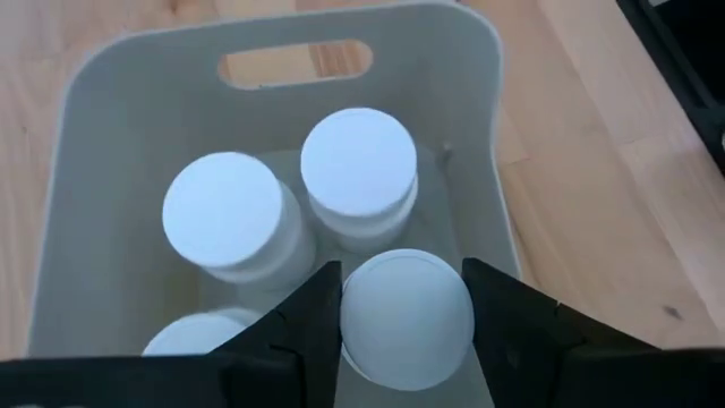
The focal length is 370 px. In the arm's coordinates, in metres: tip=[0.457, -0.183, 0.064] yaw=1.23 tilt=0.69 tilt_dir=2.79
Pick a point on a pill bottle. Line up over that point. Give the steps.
Pill bottle: at (404, 321)
Where the gripper would land: (399, 271)
Error right in the image ~ -0.001 m
Error up in the image ~ -0.015 m
Image right, in the arm's axes = (cos(yaw), sin(yaw)) = (cos(1.23), sin(1.23)) = (0.334, 0.942)
Image up, in the arm's axes = (-sin(yaw), cos(yaw)) = (-0.942, 0.334)
Move = error right * image right + error up * image up = -0.001 * (0.334, 0.942) + (-0.015) * (-0.942, 0.334) = (0.014, -0.006) m
New position = tip + move = (0.457, -0.183) + (0.014, -0.006) = (0.471, -0.189) m
Distance to move = sqrt(0.014**2 + (-0.006)**2) = 0.015 m
Lined up to begin with (within 0.02 m)? 0.015 < 0.02, so yes
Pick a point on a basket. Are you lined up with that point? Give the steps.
Basket: at (482, 170)
Where the gripper would land: (399, 271)
Error right in the image ~ 0.033 m
Error up in the image ~ 0.039 m
Image right, in the arm's axes = (cos(yaw), sin(yaw)) = (cos(1.23), sin(1.23)) = (0.334, 0.942)
Image up, in the arm's axes = (-sin(yaw), cos(yaw)) = (-0.942, 0.334)
Move = error right * image right + error up * image up = 0.033 * (0.334, 0.942) + 0.039 * (-0.942, 0.334) = (-0.026, 0.044) m
New position = tip + move = (0.457, -0.183) + (-0.026, 0.044) = (0.431, -0.139) m
Distance to move = sqrt((-0.026)**2 + 0.044**2) = 0.051 m
Lined up (within 0.02 m)? 0.051 >= 0.02, so no
